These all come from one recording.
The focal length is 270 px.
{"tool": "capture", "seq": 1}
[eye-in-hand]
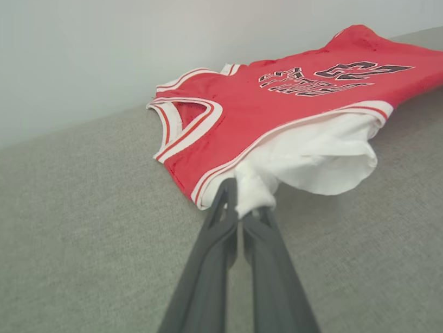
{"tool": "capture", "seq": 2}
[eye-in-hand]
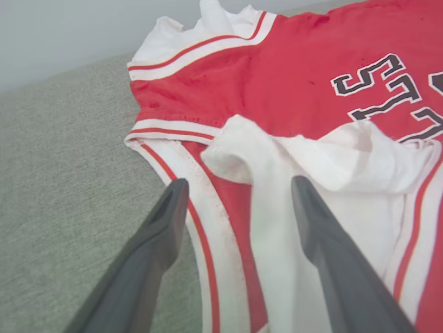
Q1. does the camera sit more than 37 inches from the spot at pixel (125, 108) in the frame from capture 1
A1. No.

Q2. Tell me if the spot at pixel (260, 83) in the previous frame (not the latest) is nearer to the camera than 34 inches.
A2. Yes.

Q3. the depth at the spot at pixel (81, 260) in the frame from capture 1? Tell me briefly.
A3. I'd say 8.2 inches.

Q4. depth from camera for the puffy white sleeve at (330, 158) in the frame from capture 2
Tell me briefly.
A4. Roughly 5.0 inches.

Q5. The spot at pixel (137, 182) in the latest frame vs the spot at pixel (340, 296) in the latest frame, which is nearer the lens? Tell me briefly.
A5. Looks like the spot at pixel (340, 296) in the latest frame.

